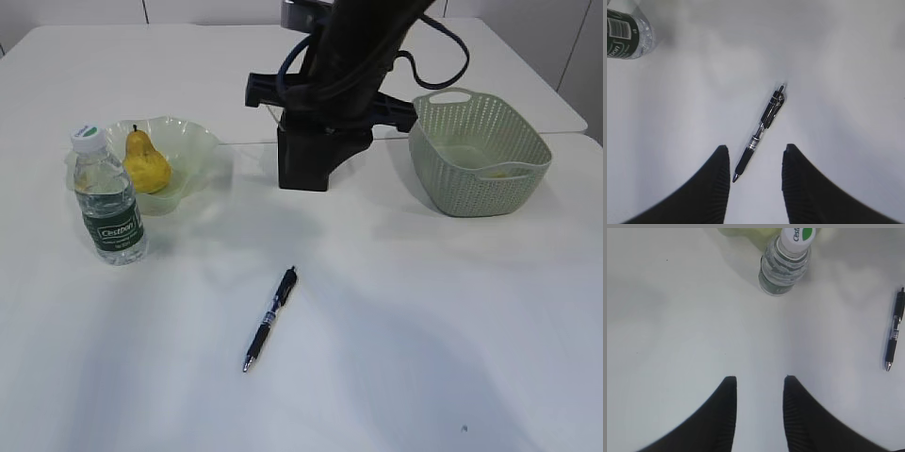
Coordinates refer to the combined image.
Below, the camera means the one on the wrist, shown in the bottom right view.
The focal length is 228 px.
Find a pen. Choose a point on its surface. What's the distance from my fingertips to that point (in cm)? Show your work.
Where the fingertips would meet: pixel (761, 400), depth ≈ 12.0 cm
Pen: pixel (894, 333), depth ≈ 40.0 cm
Forward = object depth - fingertip depth = 40.0 - 12.0 = 28.0 cm
Right of the fingertips ≈ 23.7 cm
Down from the fingertips ≈ -3.4 cm
Total distance = √(forward² + right² + down²) = √(28.0² + 23.7² + (-3.4)²) = 36.8 cm
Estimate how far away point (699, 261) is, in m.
0.394
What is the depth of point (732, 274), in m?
0.395
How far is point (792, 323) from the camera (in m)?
0.396
